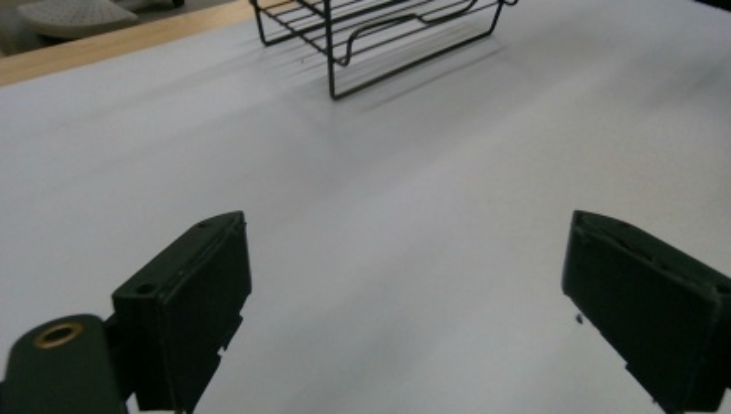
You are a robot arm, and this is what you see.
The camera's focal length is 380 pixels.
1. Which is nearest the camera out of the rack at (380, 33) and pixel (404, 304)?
pixel (404, 304)
